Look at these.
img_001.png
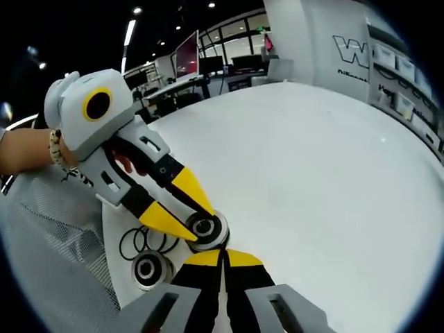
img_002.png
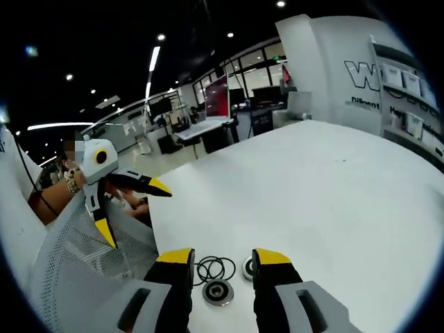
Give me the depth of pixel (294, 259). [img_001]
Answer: About 10.3 cm
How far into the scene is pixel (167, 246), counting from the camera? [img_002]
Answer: About 25.8 cm
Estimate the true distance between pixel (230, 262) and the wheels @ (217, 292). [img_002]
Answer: About 6.3 cm
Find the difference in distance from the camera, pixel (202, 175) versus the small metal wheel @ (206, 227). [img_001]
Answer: About 8.3 cm
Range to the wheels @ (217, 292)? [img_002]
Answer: About 15.2 cm
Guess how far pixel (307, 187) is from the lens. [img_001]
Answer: About 15.8 cm
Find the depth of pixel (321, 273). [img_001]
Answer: About 8.5 cm
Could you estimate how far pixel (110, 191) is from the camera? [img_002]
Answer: About 24.3 cm
